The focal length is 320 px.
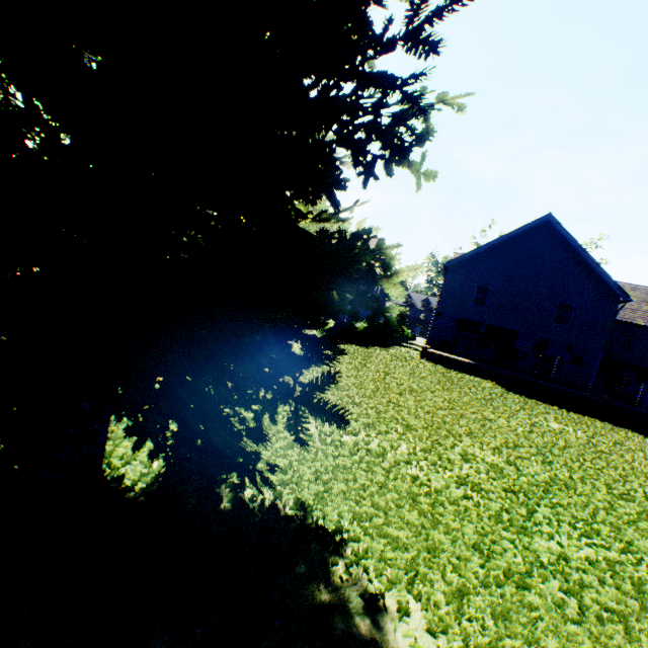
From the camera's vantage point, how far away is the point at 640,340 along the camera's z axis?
2739 centimetres

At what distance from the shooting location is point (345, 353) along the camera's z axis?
9.71ft

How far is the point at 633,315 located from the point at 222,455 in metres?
37.8

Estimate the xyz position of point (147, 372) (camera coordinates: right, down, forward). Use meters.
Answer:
(-1.02, 0.28, 1.86)

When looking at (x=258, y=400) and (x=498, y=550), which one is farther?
(x=498, y=550)

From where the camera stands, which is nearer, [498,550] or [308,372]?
[498,550]

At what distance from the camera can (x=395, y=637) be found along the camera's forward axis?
8.02ft

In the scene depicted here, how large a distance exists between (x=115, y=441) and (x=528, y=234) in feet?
82.9

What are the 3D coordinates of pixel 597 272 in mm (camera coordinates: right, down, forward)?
(16880, -3151, 19969)

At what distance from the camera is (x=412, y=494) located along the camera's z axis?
4438 millimetres

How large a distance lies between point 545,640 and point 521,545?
1.39 meters

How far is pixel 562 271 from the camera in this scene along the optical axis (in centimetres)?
2105

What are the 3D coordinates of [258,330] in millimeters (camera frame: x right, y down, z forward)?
(-327, 33, 1623)

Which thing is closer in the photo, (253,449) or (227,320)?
(227,320)

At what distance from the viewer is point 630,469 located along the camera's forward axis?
27.2 feet

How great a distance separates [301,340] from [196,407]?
41.6 inches

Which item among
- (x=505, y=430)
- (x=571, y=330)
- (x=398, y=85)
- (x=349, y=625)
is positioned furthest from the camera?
(x=571, y=330)

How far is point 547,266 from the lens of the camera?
70.1 ft

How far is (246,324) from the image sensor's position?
1.64 m

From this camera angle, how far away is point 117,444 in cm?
383

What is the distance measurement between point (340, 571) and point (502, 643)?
1342mm

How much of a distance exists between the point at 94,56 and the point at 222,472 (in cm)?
379

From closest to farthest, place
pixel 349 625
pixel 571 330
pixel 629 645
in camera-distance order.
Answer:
pixel 349 625, pixel 629 645, pixel 571 330
